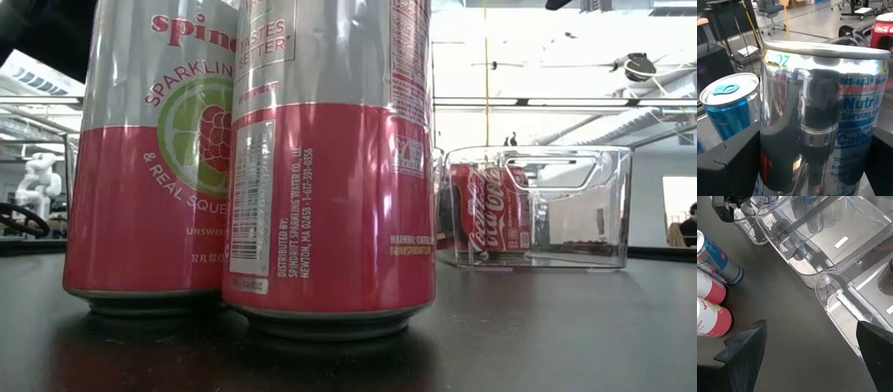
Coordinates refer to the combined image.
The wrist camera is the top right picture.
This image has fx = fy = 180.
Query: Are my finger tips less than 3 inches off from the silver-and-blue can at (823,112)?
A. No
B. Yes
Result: B
